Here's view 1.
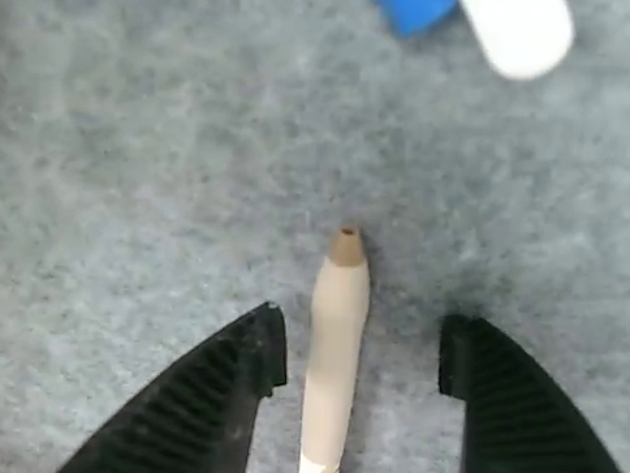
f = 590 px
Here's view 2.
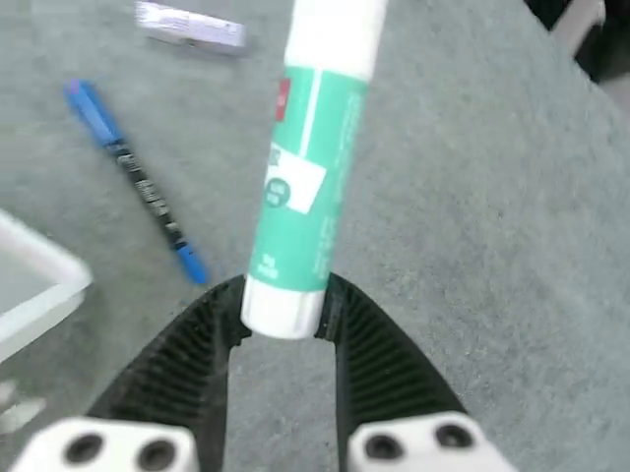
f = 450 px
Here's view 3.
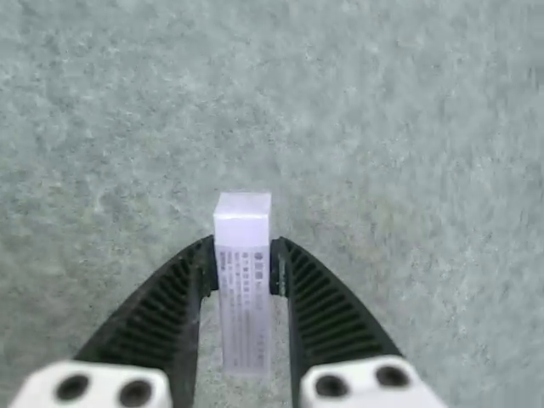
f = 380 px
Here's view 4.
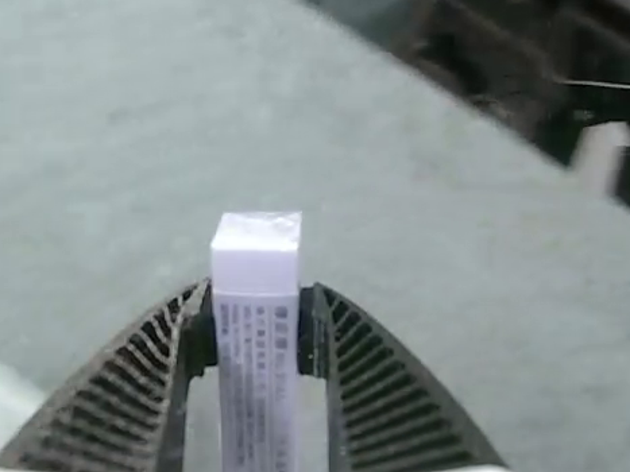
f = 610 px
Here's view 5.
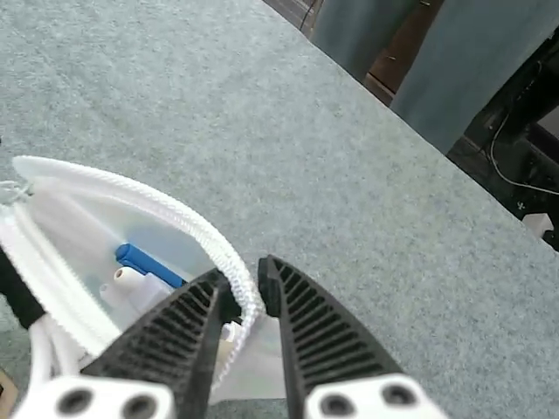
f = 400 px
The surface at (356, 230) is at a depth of 0.44 metres.
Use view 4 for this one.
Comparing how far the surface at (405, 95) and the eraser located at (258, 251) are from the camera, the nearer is the eraser located at (258, 251).
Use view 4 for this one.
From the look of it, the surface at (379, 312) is 0.40 metres from the camera.
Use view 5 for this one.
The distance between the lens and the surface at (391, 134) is 0.51 metres.
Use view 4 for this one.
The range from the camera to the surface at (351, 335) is 0.12 metres.
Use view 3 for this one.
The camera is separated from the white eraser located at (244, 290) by 0.14 metres.
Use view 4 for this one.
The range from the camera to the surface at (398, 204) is 0.43 metres.
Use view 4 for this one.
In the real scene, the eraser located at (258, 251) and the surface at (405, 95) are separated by 0.37 metres, point to point.
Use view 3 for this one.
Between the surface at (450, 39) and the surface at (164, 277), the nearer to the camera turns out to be the surface at (164, 277).
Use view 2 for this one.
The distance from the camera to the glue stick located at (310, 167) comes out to 0.11 metres.
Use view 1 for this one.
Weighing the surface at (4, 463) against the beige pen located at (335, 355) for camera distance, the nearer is the beige pen located at (335, 355).
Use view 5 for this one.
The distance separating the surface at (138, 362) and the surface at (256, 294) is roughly 0.05 metres.
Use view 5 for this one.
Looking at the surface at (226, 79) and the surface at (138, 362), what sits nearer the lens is the surface at (138, 362).
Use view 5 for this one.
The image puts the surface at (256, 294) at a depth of 0.13 metres.
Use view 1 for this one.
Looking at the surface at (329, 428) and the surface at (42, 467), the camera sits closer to the surface at (329, 428).
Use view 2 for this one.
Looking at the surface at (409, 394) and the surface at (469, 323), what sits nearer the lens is the surface at (409, 394).
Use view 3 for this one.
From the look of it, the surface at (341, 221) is 0.20 metres from the camera.
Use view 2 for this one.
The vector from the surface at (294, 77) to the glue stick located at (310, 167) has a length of 0.02 metres.
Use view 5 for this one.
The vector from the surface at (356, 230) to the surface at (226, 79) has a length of 0.24 metres.
